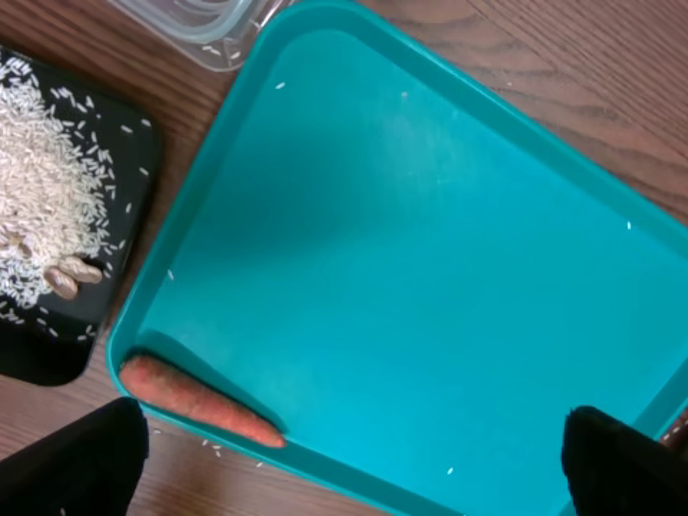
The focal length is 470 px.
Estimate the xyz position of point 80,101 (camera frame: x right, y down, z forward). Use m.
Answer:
(-0.156, -0.093, 0.279)

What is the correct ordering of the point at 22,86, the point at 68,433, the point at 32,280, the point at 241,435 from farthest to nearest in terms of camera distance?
the point at 241,435, the point at 32,280, the point at 22,86, the point at 68,433

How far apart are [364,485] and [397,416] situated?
0.212 feet

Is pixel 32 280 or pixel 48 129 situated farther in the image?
pixel 32 280

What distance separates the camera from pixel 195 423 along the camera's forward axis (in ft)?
1.099

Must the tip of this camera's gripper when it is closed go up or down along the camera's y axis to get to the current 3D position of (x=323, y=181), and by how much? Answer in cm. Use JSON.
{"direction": "up", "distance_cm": 8.4}

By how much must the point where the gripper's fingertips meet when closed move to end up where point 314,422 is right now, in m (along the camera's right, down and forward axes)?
(-0.024, 0.092, 0.262)

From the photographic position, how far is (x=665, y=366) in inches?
14.33

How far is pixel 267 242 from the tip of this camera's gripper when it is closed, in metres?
0.229

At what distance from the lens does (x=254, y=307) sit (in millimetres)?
326

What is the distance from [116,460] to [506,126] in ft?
0.927

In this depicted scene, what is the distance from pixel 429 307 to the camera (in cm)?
33.5

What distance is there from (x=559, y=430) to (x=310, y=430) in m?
0.204

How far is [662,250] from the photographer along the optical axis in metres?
0.334

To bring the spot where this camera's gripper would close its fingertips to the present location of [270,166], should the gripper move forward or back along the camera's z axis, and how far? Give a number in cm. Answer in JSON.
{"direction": "forward", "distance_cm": 20.4}

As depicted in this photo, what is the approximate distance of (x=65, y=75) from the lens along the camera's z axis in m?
0.275

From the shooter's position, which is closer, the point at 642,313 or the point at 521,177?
the point at 521,177

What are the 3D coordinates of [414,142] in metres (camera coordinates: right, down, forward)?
(0.046, -0.075, 0.300)

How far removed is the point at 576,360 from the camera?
357mm

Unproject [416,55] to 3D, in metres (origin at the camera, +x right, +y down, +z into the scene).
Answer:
(0.043, -0.120, 0.274)

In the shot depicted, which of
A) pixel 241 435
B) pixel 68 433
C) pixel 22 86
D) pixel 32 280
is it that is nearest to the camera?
pixel 68 433

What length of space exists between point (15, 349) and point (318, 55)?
273mm

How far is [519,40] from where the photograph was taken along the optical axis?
28.9cm

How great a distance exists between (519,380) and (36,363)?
0.342 metres

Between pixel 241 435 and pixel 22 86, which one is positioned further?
pixel 241 435

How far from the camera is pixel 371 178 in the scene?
1.001 ft

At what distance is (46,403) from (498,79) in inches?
15.16
